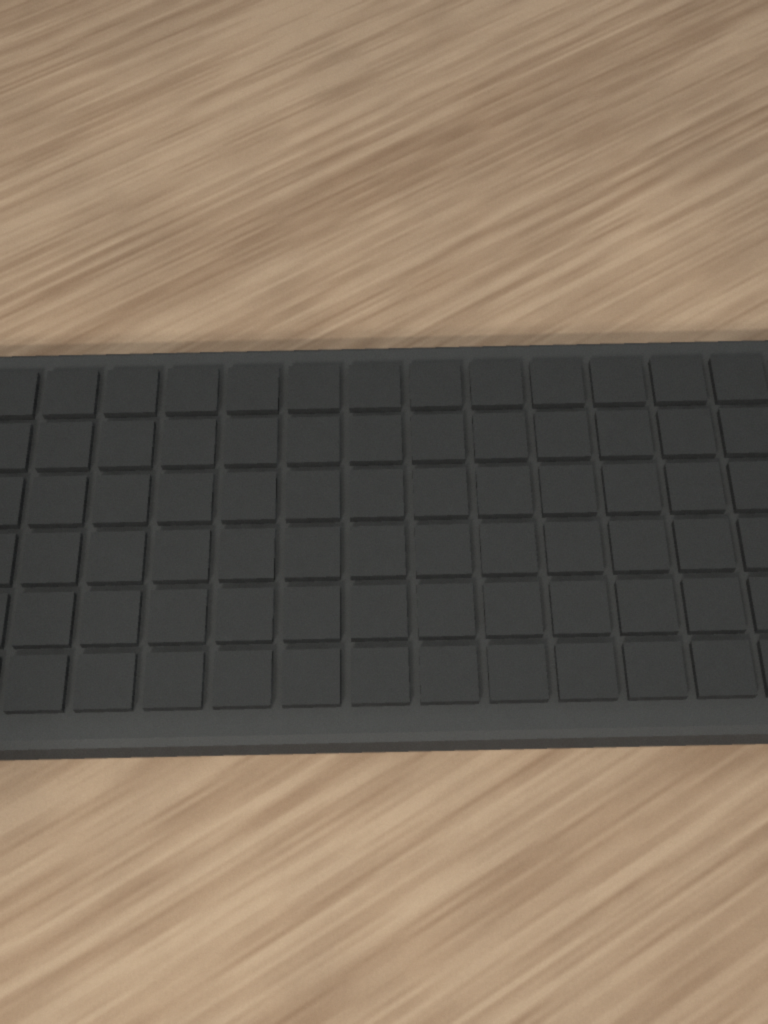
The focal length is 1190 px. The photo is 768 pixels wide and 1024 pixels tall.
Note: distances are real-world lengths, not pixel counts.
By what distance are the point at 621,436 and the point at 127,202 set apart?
198 mm

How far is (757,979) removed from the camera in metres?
0.308

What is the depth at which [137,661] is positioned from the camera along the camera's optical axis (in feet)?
1.098

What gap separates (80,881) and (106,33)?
0.325m

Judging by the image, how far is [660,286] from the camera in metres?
0.410

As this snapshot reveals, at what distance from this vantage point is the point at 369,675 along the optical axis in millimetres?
329

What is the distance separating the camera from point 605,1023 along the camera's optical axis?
0.304 m

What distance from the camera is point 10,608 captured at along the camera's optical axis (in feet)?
1.124

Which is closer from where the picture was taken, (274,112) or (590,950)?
(590,950)

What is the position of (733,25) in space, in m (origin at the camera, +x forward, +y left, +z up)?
(0.468, -0.137, 0.191)

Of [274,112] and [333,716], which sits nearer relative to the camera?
[333,716]

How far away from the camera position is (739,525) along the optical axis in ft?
1.146

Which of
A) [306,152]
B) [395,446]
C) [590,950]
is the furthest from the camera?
[306,152]

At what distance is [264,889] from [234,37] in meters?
0.324

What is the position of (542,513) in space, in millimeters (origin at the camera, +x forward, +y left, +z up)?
(353, -47, 0)

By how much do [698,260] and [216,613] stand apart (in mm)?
210

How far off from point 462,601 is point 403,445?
0.056 meters

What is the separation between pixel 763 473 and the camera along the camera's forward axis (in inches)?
14.06

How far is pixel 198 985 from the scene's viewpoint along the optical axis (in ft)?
1.013

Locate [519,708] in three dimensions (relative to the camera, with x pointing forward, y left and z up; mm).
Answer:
(328, -37, -54)

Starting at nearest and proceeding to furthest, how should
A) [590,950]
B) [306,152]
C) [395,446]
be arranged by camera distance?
[590,950], [395,446], [306,152]

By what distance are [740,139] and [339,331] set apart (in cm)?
17.0

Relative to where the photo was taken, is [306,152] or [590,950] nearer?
[590,950]
